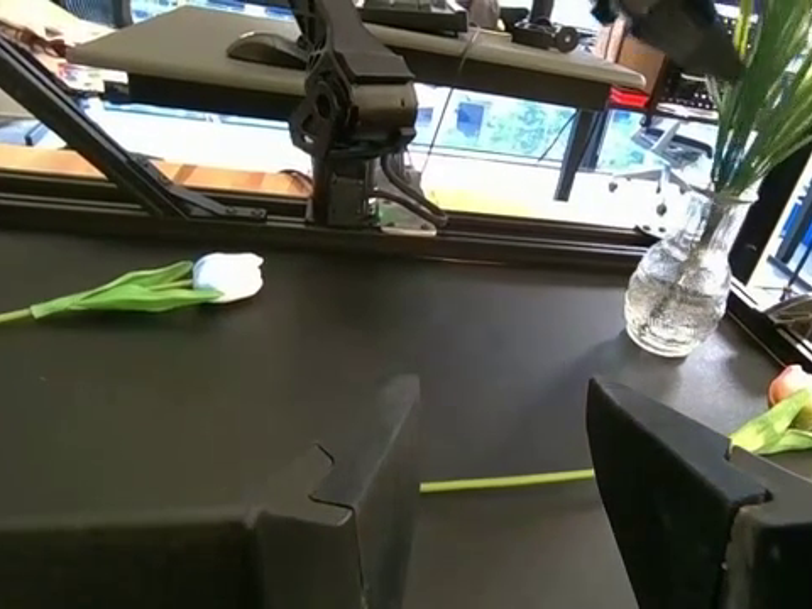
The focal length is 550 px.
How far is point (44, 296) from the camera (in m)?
0.36
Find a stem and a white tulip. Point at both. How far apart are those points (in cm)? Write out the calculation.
Stem: at (22, 313), depth: about 33.8 cm
White tulip: at (225, 271), depth: about 38.0 cm
Difference across the image: about 11.3 cm
Depth difference = 38.0 - 33.8 = 4.2 cm
Distance = sqrt(difference across the image^2 + depth difference^2) = sqrt(11.3^2 + 4.2^2) = 12.1 cm
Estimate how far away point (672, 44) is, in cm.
31.4
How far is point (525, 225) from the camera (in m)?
0.58
